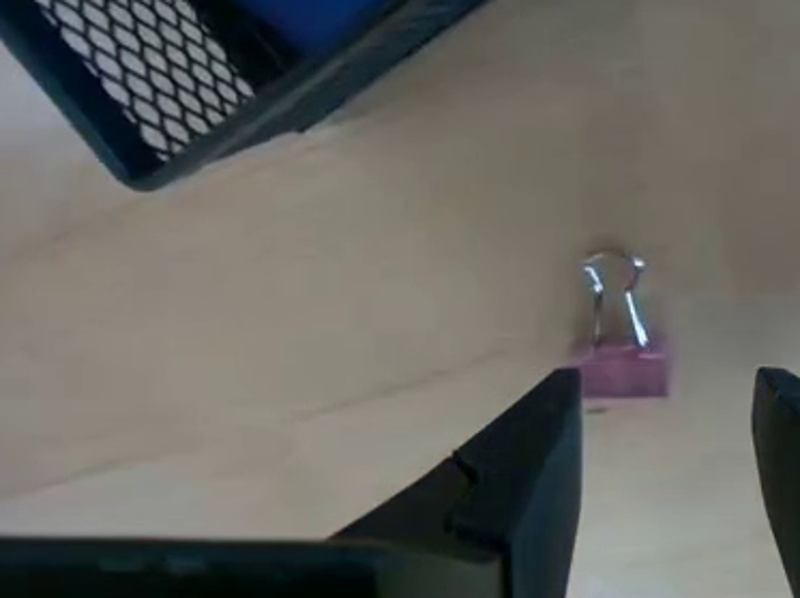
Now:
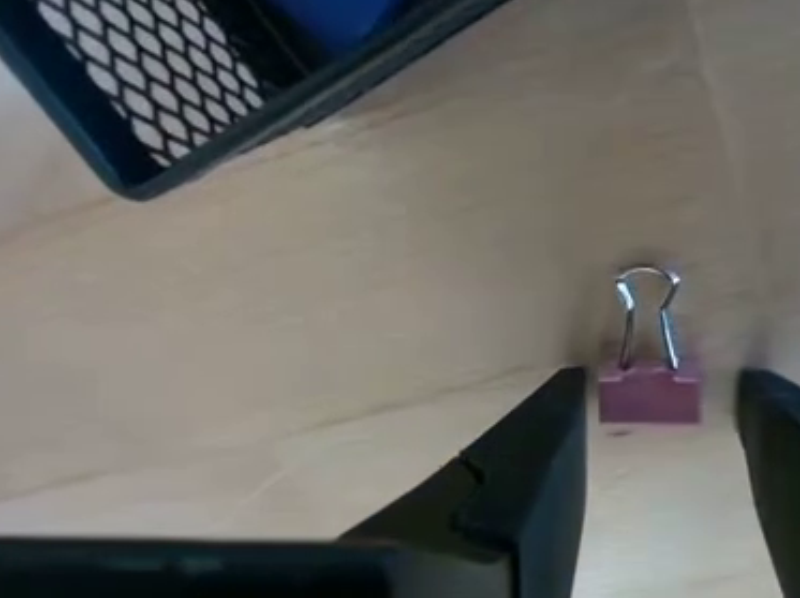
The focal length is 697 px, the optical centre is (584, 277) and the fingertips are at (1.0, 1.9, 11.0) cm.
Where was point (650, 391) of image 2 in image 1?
[621, 368]
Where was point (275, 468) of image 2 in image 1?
[286, 453]
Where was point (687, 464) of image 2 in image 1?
[661, 435]
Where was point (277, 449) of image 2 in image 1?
[288, 434]
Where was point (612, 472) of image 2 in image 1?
[593, 449]
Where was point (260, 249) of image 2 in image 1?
[263, 243]
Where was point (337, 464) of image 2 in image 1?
[343, 447]
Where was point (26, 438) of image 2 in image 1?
[59, 427]
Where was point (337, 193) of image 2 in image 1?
[331, 191]
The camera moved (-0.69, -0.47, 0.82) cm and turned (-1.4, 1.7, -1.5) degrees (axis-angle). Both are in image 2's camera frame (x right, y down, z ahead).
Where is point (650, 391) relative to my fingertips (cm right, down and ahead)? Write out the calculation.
In image 1: (621, 368)
Lens distortion: small
With the camera's turn undone = (621, 368) rotated by (1.4, -1.7, 1.5) degrees = (598, 351)
Disparity in x = 598 - 650 = -52 px
Pixels from centre = 598 - 584 = 14 px
Depth = (focal length * move right - pixels from centre * move ahead) / disparity = (697 * (-0.69) - 14 * 0.82) / (-52) = (-480.93 - 11.48) / (-52) = -492.41 / (-52) = 9.5 cm
Right of the camera = (x - centre x) * depth / focal length = (650 - 584) * 9.5 / 697 = 0.9 cm
Down from the camera = (y - centre y) * depth / focal length = (391 - 277) * 9.5 / 697 = 1.6 cm
From the fingertips = (right, down, depth) - fingertips = (0.9, 1.6, 9.5) - (1.0, 1.9, 11.0) = (-0.1, -0.3, -1.5) cm
Between the fingers? yes
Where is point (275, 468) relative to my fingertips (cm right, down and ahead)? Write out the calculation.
In image 1: (286, 453)
Lens distortion: small
With the camera's turn undone = (286, 453) rotated by (1.4, -1.7, 1.5) degrees = (259, 429)
Disparity in y = 429 - 468 = -39 px
Pixels from centre = 429 - 277 = 152 px
Depth = (focal length * move down - pixels from centre * move ahead) / disparity = (697 * (-0.47) - 152 * 0.82) / (-39) = (-327.59 - 124.64) / (-39) = -452.23 / (-39) = 11.6 cm
Right of the camera = (x - centre x) * depth / focal length = (275 - 584) * 11.6 / 697 = -5.1 cm
Down from the camera = (y - centre y) * depth / focal length = (468 - 277) * 11.6 / 697 = 3.2 cm
From the fingertips = (right, down, depth) - fingertips = (-5.1, 3.2, 11.6) - (1.0, 1.9, 11.0) = (-6.1, 1.3, 0.6) cm
Between the fingers? no
